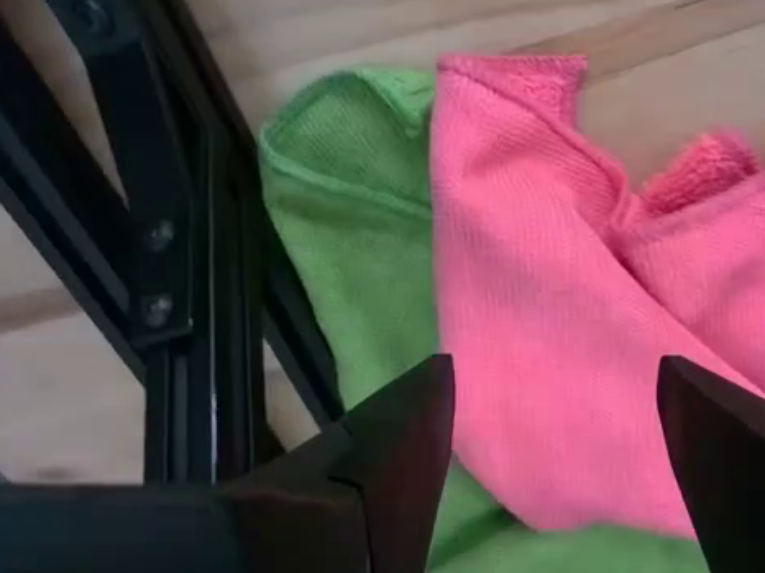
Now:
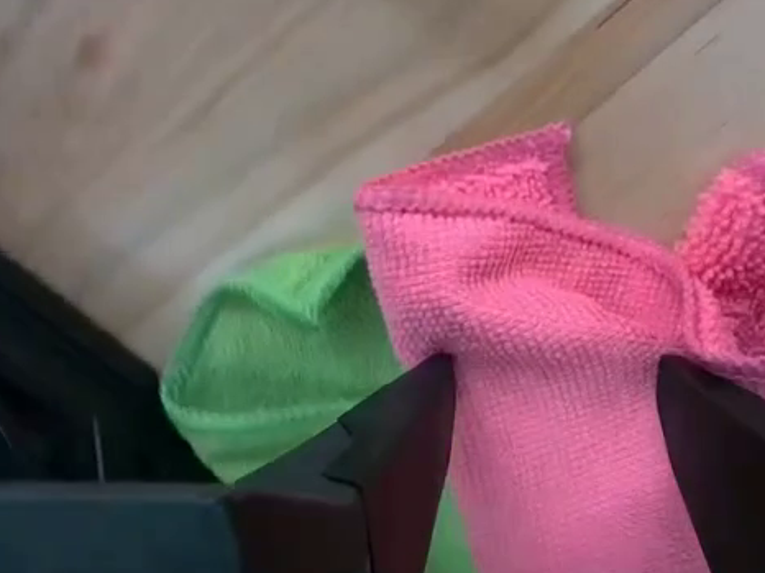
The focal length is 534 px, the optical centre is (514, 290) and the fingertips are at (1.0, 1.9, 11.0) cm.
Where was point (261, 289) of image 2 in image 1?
[383, 84]
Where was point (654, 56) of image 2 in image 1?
[700, 43]
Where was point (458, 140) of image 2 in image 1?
[546, 44]
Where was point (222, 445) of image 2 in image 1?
[296, 191]
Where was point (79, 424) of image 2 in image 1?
[201, 127]
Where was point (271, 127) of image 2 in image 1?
out of view
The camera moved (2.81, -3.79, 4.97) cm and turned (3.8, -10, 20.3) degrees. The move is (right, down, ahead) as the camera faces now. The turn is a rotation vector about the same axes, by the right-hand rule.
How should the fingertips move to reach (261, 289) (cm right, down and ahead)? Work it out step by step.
Same point in image 1: (383, 84)
Lens distortion: small
With the camera's turn undone = (383, 84) rotated by (-3.8, 10, -20.3) degrees = (425, 168)
Shift in x = 425 - 261 = 164 px
Pixels from centre = 425 - 514 = -89 px
Depth = (focal length * move right - pixels from centre * move ahead) / shift = (534 * 2.81 - (-89) * 4.97) / 164 = (1500.54 - (-442.33)) / 164 = 1942.87 / 164 = 11.8 cm
Right of the camera = (x - centre x) * depth / focal length = (261 - 514) * 11.8 / 534 = -5.6 cm
Down from the camera = (y - centre y) * depth / focal length = (289 - 290) * 11.8 / 534 = 0.0 cm
From the fingertips = (right, down, depth) - fingertips = (-5.6, 0.0, 11.8) - (1.0, 1.9, 11.0) = (-6.6, -1.9, 0.8) cm
Between the fingers? no
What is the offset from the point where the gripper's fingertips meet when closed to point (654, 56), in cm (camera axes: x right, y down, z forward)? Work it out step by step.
Same point in image 1: (700, 43)
Lens distortion: small
With the camera's turn undone = (700, 43) rotated by (-3.8, 10, -20.3) degrees = (704, 4)
Shift in y = 4 - 56 = -52 px
Pixels from centre = 4 - 290 = -286 px
Depth = (focal length * move down - pixels from centre * move ahead) / shift = (534 * (-3.79) - (-286) * 4.97) / (-52) = (-2023.86 - (-1421.42)) / (-52) = -602.44 / (-52) = 11.6 cm
Right of the camera = (x - centre x) * depth / focal length = (654 - 514) * 11.6 / 534 = 3.0 cm
Down from the camera = (y - centre y) * depth / focal length = (56 - 290) * 11.6 / 534 = -5.1 cm
From the fingertips = (right, down, depth) - fingertips = (3.0, -5.1, 11.6) - (1.0, 1.9, 11.0) = (2.0, -7.0, 0.6) cm
Between the fingers? no
